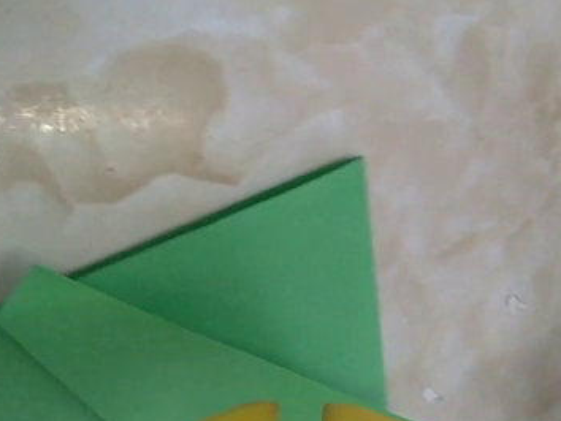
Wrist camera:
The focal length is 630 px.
Would you say the point at (319,41) or the point at (400,121) is farther from the camera? the point at (400,121)
What depth would a depth sensor at the camera report for the point at (249,355)? about 13.3 centimetres
Let me know the depth of the point at (108,334). about 10.9 centimetres
